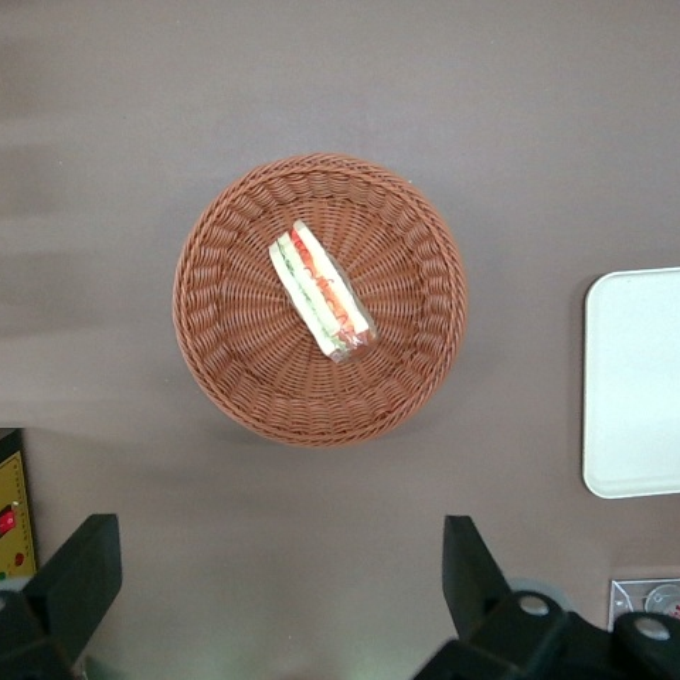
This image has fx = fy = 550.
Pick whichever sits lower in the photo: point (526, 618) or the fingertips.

point (526, 618)

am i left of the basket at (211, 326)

no

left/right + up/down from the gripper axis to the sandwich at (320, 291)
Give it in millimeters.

right 9 and up 46

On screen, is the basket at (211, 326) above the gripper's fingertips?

yes

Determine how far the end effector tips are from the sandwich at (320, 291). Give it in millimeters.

354

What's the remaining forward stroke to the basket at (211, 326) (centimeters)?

42.6

